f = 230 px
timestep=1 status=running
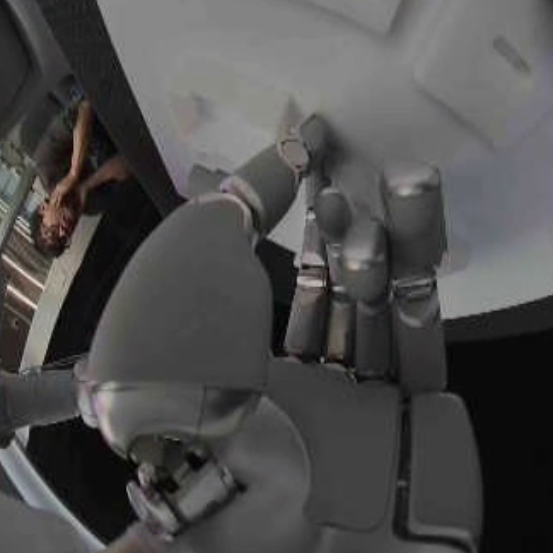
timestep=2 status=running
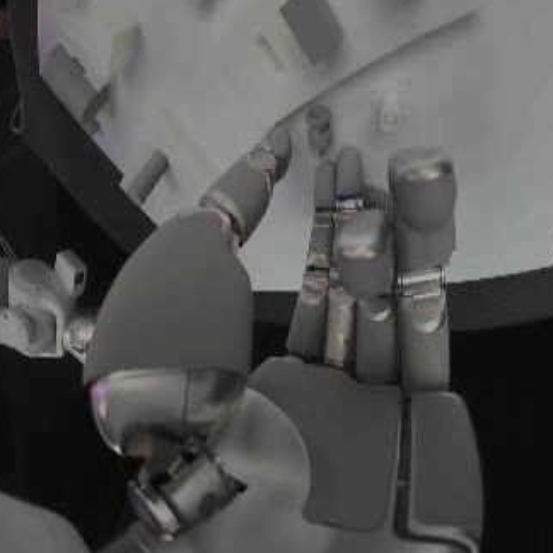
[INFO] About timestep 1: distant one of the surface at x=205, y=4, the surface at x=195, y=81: the surface at x=195, y=81
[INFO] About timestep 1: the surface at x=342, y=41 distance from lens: 7.0 cm
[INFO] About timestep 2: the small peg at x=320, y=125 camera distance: 10.2 cm
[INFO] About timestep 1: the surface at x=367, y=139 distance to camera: 10.5 cm
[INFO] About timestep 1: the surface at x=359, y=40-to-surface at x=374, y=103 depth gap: 2.0 cm
